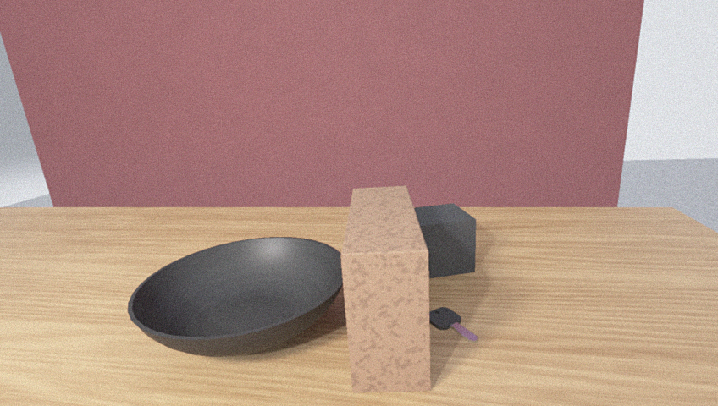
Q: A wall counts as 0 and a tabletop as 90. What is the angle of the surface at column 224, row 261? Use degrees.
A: 34°.
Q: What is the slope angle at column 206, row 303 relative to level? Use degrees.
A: 30°.
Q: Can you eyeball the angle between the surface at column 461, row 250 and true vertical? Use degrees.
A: 0°.
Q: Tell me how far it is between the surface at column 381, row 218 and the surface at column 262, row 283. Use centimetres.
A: 17 centimeters.
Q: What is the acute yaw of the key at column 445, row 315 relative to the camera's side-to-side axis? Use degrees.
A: 61°.
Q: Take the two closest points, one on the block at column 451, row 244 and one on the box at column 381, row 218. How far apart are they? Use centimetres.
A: 1 centimeter.
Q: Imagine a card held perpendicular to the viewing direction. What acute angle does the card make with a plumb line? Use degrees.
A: 17°.
